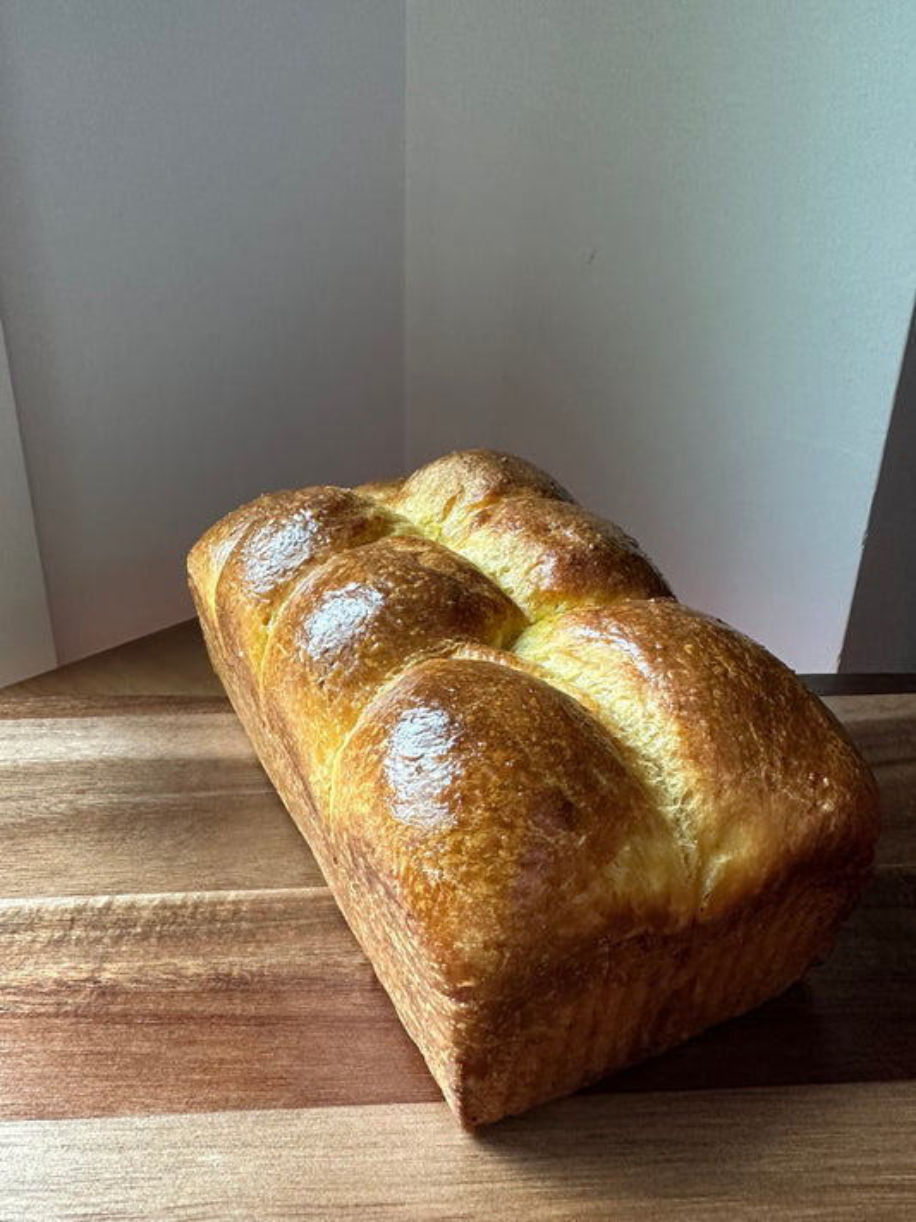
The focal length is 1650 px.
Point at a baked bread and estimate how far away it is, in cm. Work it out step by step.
Position in the image: (530, 770)
Edges: (251, 502), (767, 997)
Span in the image = √((767 − 251)² + (997 − 502)²) = 715 px
True span ≈ 19.0 cm
Depth = focal length × true span / span in the image = 1650 × 19.0 / 715 = 43.8 cm
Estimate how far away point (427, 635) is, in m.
0.476
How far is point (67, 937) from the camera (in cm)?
49.1
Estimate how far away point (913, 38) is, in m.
0.577
